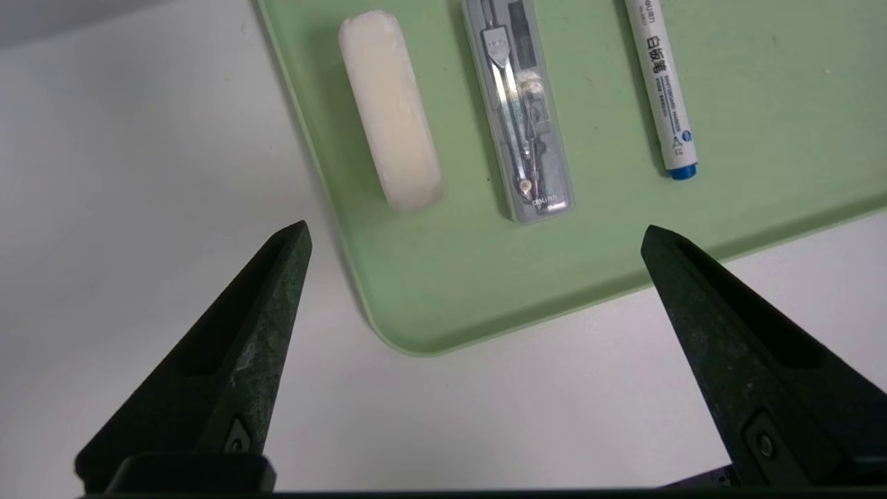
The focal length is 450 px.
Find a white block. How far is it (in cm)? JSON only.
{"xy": [371, 35], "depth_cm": 18.1}
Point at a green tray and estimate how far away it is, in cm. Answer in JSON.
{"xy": [466, 276], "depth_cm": 26.0}
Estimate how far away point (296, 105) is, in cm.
23.4
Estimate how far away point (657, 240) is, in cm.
11.3
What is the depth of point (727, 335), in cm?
8.5
